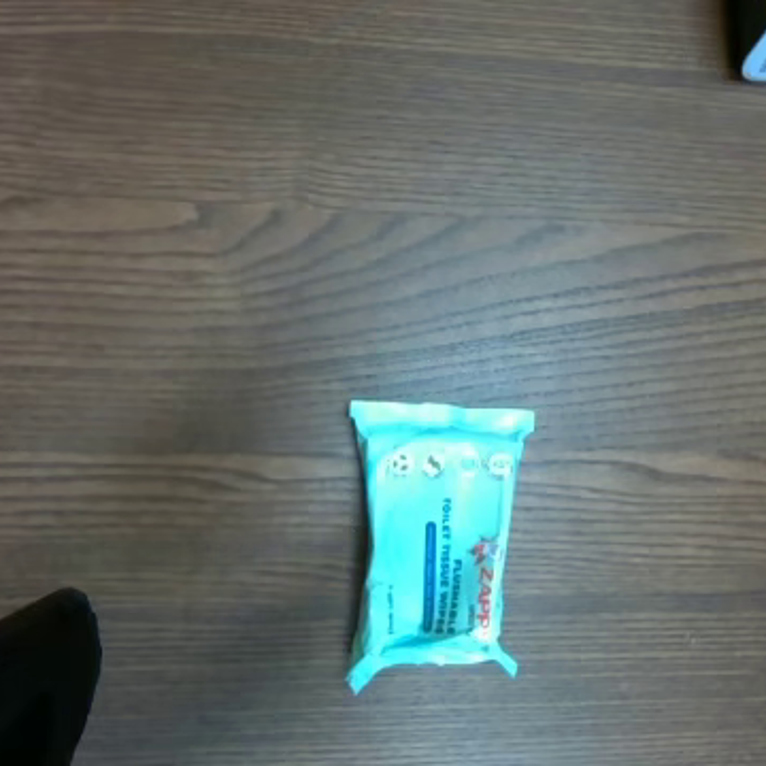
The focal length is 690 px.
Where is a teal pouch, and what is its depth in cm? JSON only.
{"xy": [437, 450], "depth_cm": 32.5}
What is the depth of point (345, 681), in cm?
32.7
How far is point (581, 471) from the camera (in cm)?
35.3
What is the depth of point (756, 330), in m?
0.375
